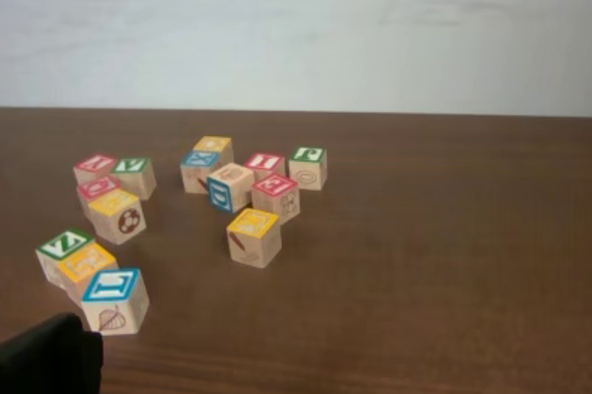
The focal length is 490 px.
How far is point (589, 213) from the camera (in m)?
0.42
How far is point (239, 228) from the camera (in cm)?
36.4
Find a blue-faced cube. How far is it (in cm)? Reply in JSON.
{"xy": [114, 303], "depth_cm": 30.3}
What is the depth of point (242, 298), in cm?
34.2
